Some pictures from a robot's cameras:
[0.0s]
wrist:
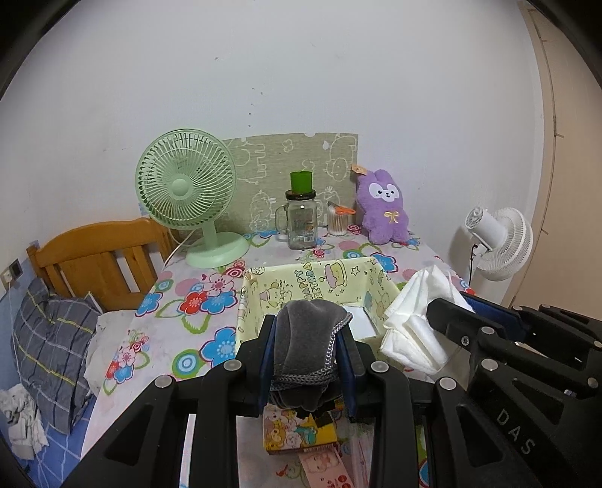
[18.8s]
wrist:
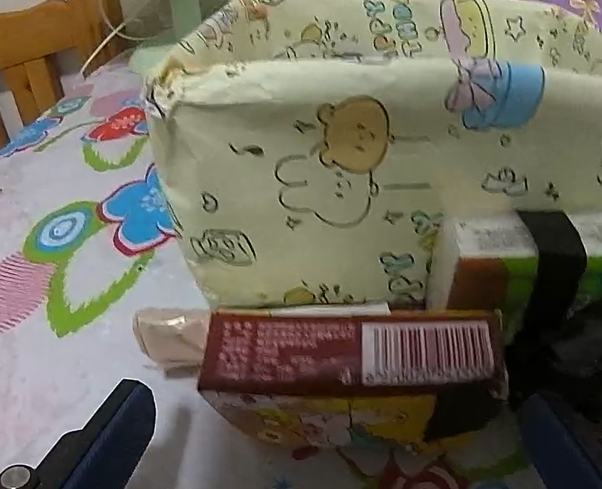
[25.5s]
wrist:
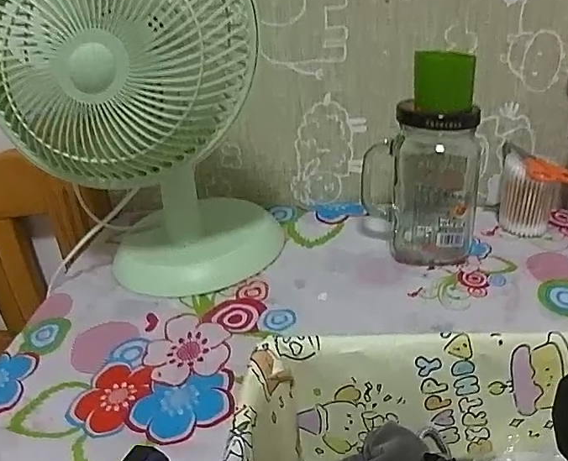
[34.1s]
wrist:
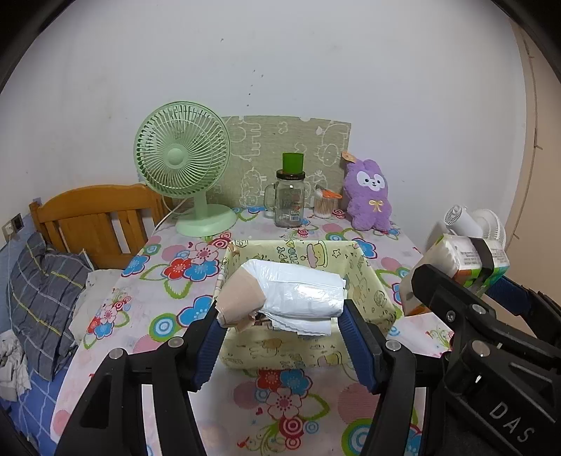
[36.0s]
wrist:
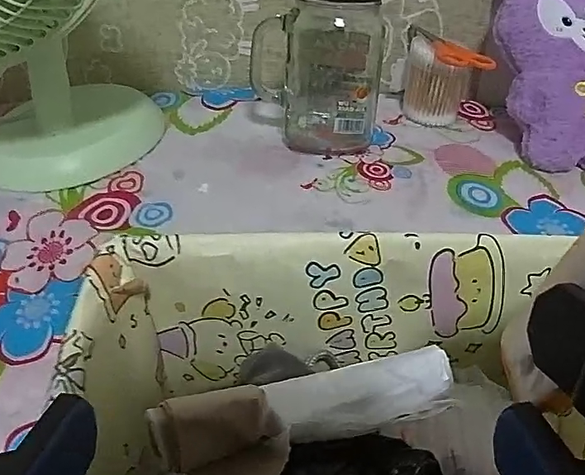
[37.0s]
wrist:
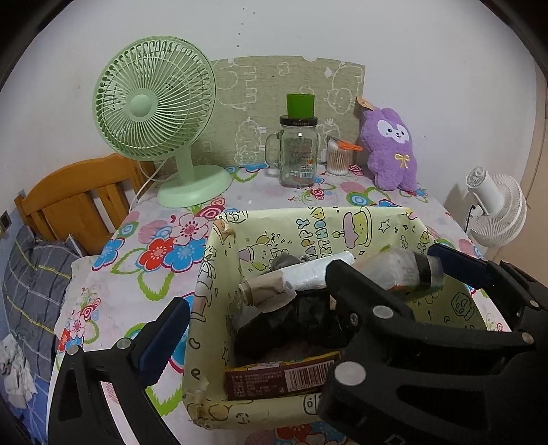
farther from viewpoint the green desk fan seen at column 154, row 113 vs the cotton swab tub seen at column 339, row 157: the cotton swab tub
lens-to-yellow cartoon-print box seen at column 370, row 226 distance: 0.19 m
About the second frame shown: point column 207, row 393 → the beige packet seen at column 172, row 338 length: 0.05 m
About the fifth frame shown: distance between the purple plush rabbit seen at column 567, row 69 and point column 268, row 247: 0.37 m
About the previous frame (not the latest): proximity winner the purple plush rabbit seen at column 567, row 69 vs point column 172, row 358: point column 172, row 358
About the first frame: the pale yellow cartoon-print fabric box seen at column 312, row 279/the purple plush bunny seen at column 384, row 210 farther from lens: the purple plush bunny
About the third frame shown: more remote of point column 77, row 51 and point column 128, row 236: point column 128, row 236
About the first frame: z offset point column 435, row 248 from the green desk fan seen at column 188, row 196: 0.43 m
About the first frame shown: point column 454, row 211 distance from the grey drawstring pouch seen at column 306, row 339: 0.90 m
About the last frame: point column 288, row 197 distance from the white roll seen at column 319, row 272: 0.26 m
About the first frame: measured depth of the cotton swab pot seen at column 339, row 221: 0.62 m
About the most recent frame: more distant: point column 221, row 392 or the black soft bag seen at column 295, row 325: the black soft bag seen at column 295, row 325
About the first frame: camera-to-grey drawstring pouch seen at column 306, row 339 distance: 0.09 m
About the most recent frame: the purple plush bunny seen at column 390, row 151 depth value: 0.39 m
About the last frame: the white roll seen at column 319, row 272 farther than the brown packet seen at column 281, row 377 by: 0.05 m
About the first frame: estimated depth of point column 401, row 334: 0.12 m
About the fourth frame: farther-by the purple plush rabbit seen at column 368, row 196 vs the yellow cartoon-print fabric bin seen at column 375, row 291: 0.30 m
